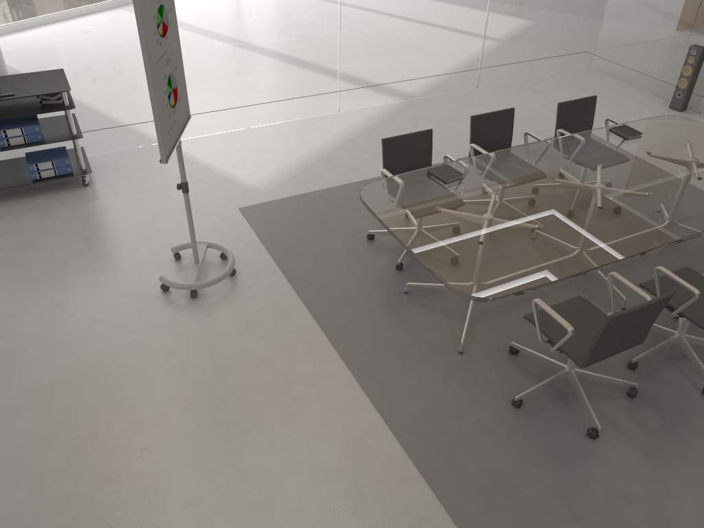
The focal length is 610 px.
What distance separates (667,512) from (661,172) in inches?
89.7

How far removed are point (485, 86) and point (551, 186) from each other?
395 cm

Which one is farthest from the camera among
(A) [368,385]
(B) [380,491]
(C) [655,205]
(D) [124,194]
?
(D) [124,194]

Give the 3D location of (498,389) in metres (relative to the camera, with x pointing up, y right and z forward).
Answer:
(-0.71, 0.83, 3.47)

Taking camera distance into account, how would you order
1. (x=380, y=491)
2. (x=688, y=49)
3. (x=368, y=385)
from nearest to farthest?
1. (x=380, y=491)
2. (x=368, y=385)
3. (x=688, y=49)

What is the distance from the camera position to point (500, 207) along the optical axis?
3704 mm

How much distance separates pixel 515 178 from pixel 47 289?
127 inches

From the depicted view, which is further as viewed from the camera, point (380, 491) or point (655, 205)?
point (655, 205)

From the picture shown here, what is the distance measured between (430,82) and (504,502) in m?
5.30

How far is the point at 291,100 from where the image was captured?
21.0ft

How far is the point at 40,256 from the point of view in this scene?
14.5 feet

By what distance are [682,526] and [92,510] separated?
8.94 feet

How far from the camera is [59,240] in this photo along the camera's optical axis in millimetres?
4603

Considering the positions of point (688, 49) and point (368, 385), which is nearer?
point (368, 385)

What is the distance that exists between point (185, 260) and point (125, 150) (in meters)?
2.05

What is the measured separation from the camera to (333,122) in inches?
257

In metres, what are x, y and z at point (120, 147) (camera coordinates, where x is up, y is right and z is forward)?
(1.12, -2.22, 5.85)

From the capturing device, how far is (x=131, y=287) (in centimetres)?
417

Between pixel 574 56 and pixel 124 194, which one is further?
pixel 574 56

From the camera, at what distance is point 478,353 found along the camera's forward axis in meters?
3.70

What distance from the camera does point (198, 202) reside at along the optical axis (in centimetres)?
510

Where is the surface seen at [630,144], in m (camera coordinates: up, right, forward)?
(0.88, 2.05, 4.49)

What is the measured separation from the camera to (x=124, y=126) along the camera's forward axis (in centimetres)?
576
